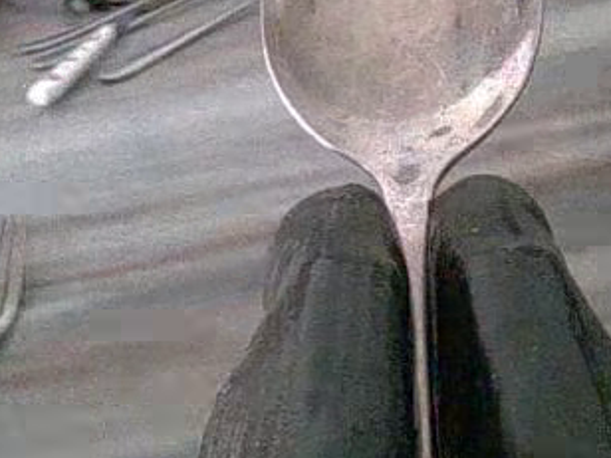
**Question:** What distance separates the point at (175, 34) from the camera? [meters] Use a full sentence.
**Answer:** The distance from the camera to the point at (175, 34) is 0.437 m.

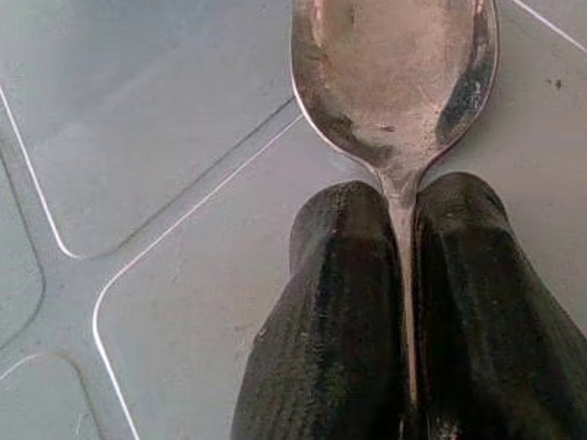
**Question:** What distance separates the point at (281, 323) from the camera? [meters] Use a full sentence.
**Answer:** The distance from the camera to the point at (281, 323) is 0.069 m.

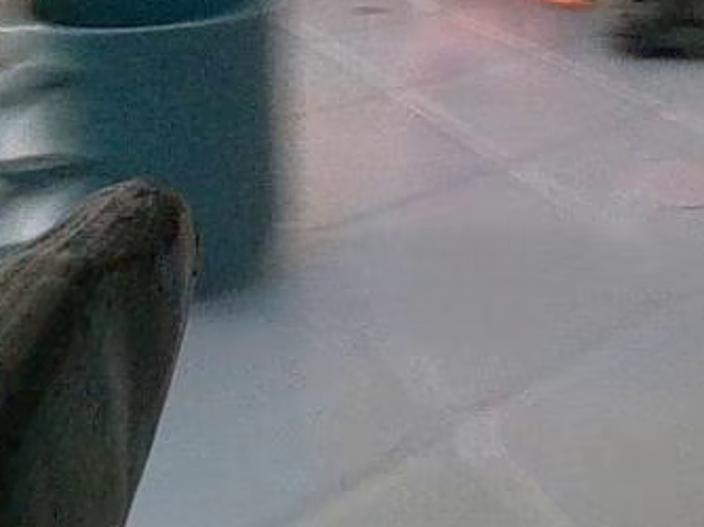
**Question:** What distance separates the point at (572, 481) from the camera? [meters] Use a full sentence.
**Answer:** The distance from the camera to the point at (572, 481) is 0.207 m.

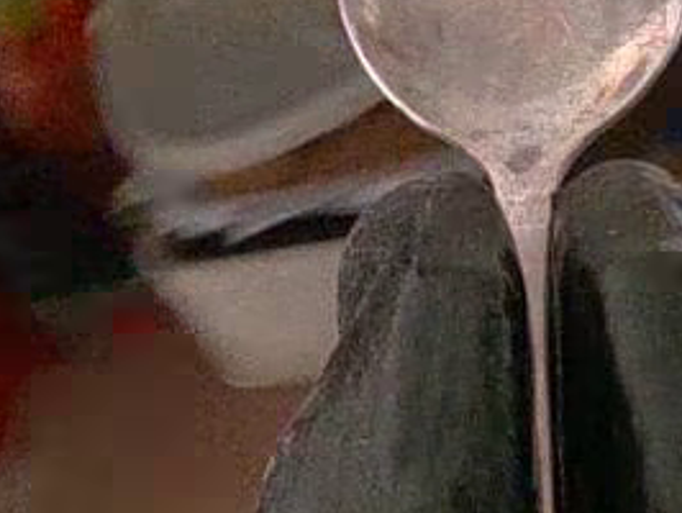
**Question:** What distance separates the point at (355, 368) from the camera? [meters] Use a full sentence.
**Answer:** The distance from the camera to the point at (355, 368) is 0.070 m.

